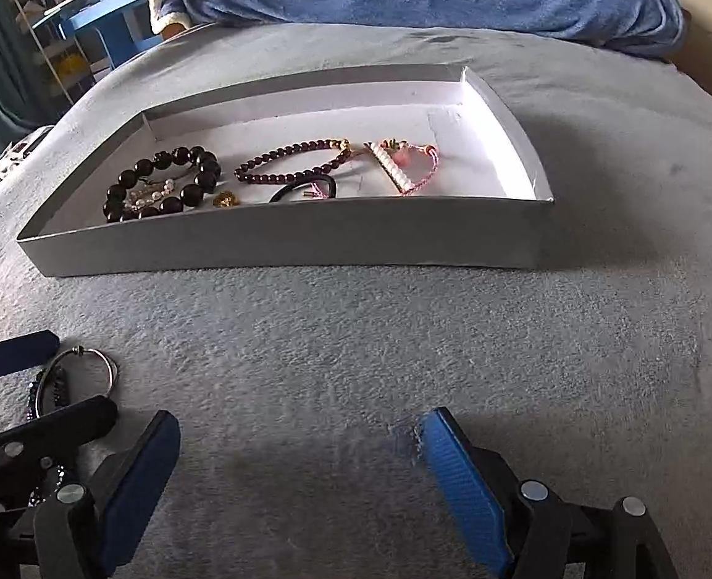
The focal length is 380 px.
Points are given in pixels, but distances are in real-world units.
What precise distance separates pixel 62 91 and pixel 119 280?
216.8 centimetres

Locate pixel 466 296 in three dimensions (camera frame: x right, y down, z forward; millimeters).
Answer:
(46, 2, 153)

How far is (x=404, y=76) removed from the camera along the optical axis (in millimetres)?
266

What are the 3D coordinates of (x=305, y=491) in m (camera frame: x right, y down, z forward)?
(-0.014, 0.062, 0.104)

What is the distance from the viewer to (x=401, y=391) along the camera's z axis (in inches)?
4.97

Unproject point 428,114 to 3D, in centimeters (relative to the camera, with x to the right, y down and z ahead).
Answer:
(5.9, -13.4, 26.7)

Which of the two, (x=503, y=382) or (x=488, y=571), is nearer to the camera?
(x=488, y=571)

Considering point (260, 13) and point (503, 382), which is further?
point (260, 13)

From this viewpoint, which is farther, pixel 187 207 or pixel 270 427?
pixel 187 207

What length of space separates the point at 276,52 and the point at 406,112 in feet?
1.212

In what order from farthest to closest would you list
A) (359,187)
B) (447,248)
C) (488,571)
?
1. (359,187)
2. (447,248)
3. (488,571)

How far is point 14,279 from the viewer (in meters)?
0.198

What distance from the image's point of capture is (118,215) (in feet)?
0.671

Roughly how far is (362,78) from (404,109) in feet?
0.135

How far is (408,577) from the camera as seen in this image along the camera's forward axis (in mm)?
84

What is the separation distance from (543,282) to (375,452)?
0.341 ft

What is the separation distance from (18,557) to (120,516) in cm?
2.9

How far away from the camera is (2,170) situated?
3.456ft

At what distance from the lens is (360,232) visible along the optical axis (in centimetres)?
15.1

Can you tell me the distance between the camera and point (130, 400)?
5.06 inches

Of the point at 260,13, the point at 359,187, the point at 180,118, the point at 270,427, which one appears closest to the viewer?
the point at 270,427

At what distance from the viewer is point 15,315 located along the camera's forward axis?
6.76 inches

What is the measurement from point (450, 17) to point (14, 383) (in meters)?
0.947
